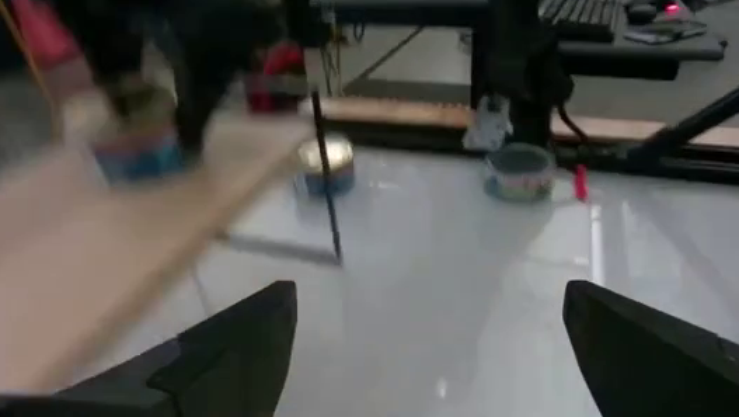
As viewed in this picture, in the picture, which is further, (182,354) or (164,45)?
(164,45)

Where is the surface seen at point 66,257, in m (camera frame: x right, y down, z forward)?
(-0.162, 0.026, 0.248)

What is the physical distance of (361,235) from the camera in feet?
1.61

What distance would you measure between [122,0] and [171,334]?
0.856 feet

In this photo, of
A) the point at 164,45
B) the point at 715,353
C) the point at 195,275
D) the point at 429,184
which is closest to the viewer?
the point at 715,353

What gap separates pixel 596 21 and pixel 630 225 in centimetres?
57.3

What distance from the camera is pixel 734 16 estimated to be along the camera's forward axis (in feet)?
11.54

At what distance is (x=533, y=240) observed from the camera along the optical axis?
18.10 inches

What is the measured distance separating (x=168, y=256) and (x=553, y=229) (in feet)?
1.24

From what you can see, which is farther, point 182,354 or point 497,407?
point 497,407

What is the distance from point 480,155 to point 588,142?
142 millimetres

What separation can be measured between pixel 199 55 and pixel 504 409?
1.004ft

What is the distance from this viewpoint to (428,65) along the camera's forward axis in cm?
349.0

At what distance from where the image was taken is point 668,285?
39.1 cm

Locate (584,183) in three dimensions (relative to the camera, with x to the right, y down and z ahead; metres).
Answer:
(0.260, -0.031, 0.537)

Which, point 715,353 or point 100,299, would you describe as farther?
point 100,299

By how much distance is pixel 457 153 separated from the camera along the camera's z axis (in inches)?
24.65

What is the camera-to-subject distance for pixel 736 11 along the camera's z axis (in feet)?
11.74

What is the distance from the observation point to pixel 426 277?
0.43 meters

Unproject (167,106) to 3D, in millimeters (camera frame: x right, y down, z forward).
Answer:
(-131, -66, 302)

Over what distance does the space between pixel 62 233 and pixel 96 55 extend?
11.1cm

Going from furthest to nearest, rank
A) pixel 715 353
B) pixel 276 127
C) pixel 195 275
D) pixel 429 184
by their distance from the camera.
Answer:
pixel 429 184 → pixel 195 275 → pixel 276 127 → pixel 715 353

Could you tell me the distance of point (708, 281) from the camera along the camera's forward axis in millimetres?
390
